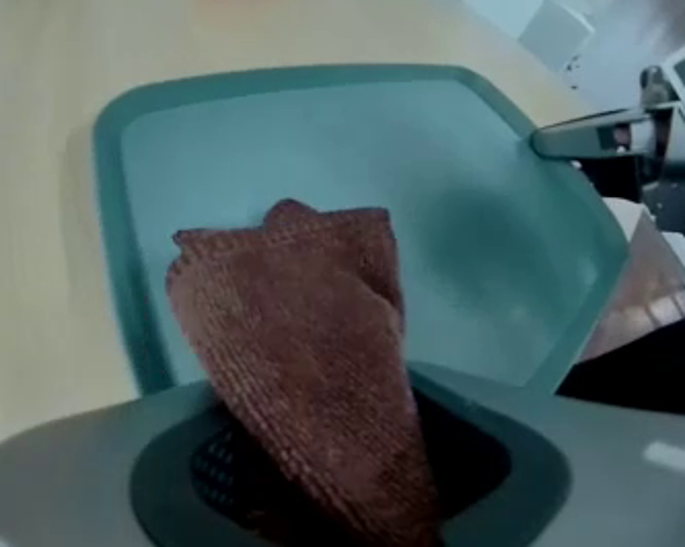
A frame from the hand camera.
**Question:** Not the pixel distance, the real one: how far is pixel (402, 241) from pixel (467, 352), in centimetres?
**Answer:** 6.5

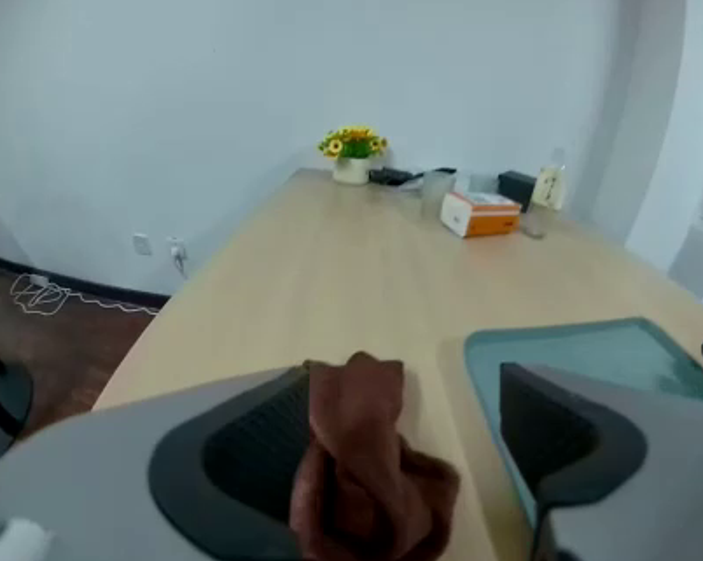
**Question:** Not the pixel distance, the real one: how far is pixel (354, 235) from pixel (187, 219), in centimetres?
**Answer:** 87.4

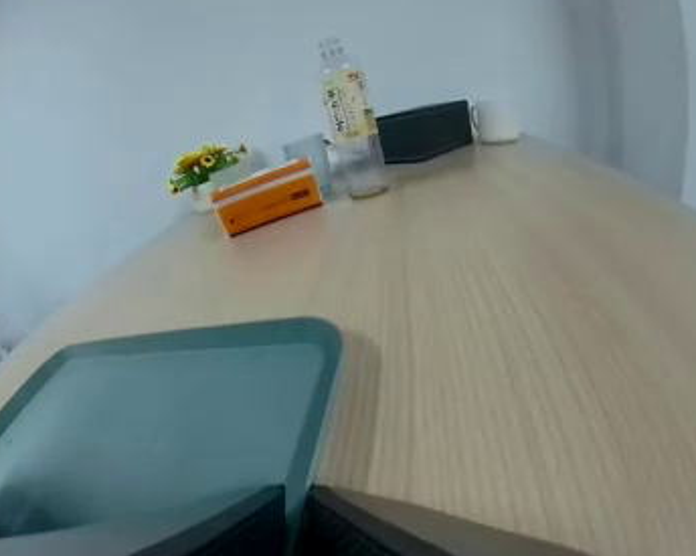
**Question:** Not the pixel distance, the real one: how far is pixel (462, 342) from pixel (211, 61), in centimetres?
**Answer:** 96.6

